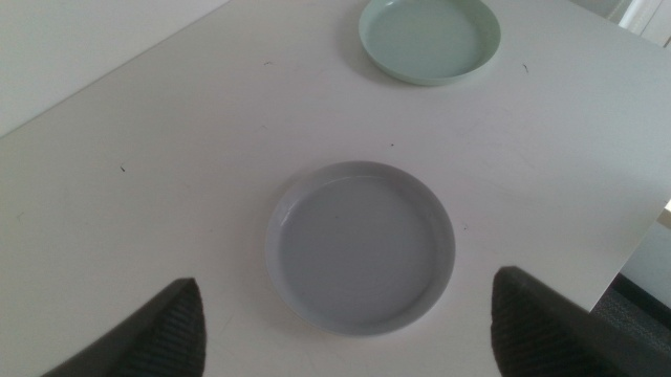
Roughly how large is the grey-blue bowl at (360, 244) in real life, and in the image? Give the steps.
True size: about 18.7 cm
Edge pixels: (265, 248), (455, 248)
Size in the image = 455 - 265 = 190 px
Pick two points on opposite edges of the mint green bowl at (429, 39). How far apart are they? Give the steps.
True size: about 18.8 cm
Edge pixels: (362, 43), (499, 43)
Size in the image = 499 - 362 = 137 px
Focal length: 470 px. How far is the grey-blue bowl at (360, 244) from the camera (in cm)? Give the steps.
Distance from the camera = focal length * true size / size in the image = 470 * 18.7 / 190 = 46.3 cm
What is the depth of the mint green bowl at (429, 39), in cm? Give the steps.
Distance from the camera = focal length * true size / size in the image = 470 * 18.8 / 137 = 64.5 cm
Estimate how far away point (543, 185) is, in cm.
53.4
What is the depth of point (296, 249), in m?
0.49
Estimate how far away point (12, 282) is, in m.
0.47
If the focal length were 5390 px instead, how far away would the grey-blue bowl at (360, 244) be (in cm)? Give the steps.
Distance from the camera = focal length * true size / size in the image = 5390 * 18.7 / 190 = 530.5 cm
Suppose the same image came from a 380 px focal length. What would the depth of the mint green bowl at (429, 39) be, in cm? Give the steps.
Distance from the camera = focal length * true size / size in the image = 380 * 18.8 / 137 = 52.1 cm
